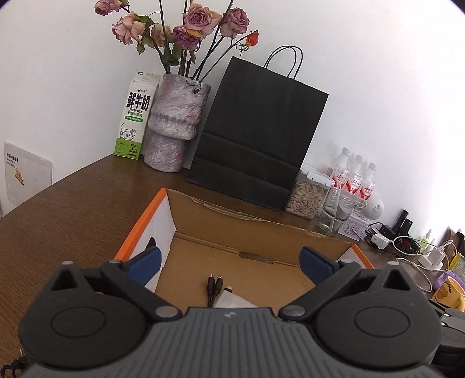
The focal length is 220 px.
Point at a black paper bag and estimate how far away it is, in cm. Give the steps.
Position in the image: (264, 117)
Edge pixels: (207, 117), (305, 154)
Size in the image = sqrt((305 - 207)^2 + (154 - 117)^2) = 105 px
True size: about 25.0 cm
Distance = focal length * true size / size in the image = 220 * 25.0 / 105 = 52.4 cm
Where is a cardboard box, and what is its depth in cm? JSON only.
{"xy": [200, 238], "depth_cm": 31.8}
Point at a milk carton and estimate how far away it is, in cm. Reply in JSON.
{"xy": [141, 93], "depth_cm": 47.0}
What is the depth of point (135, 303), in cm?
6.2
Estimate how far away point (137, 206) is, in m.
0.353
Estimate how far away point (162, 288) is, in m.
0.216
